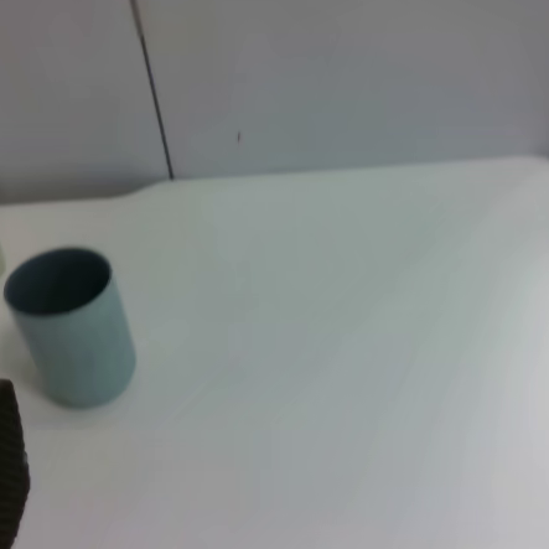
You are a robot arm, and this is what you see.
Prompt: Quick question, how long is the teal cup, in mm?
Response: 114

